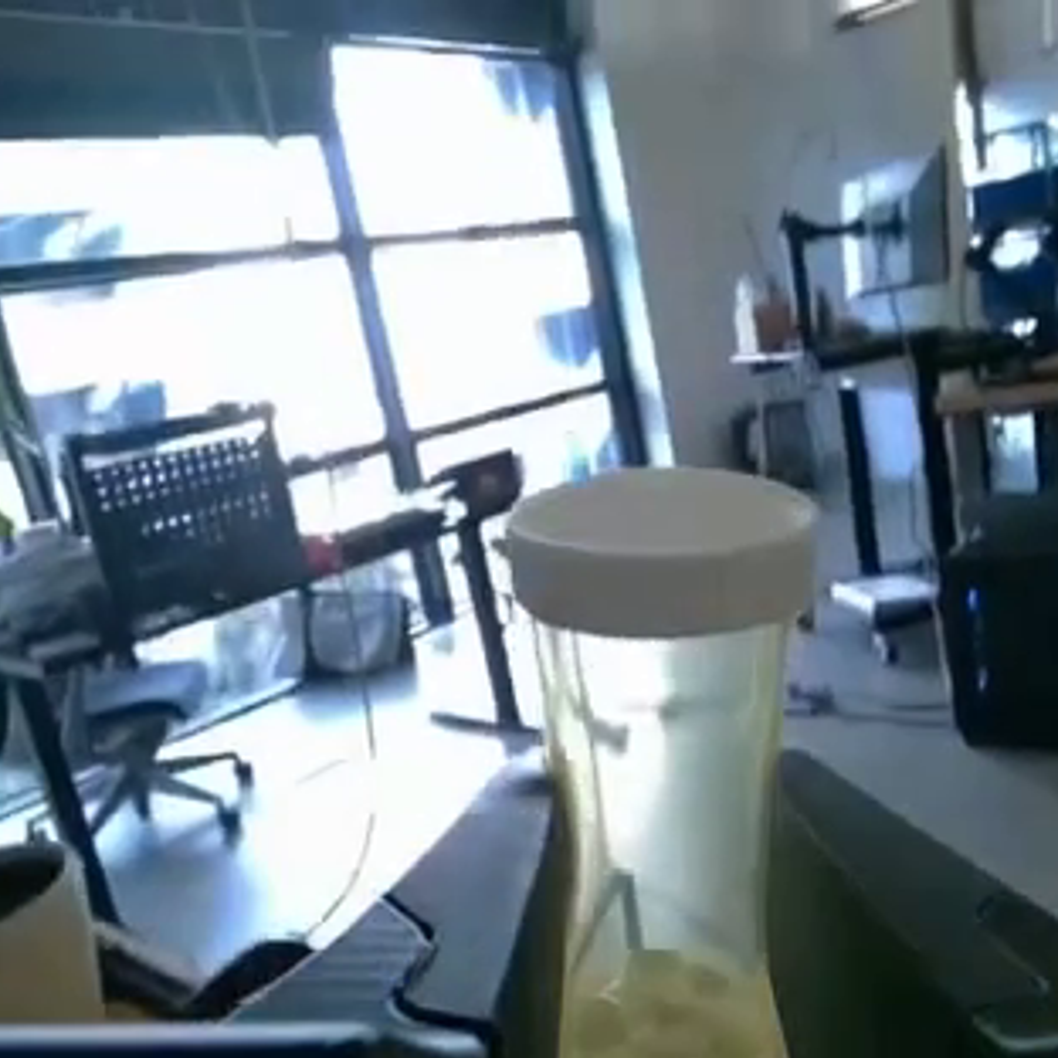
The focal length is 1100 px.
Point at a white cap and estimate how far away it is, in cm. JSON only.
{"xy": [656, 554], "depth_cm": 7.7}
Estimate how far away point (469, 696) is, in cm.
384.9
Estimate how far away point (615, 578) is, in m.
0.08
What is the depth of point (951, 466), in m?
3.30
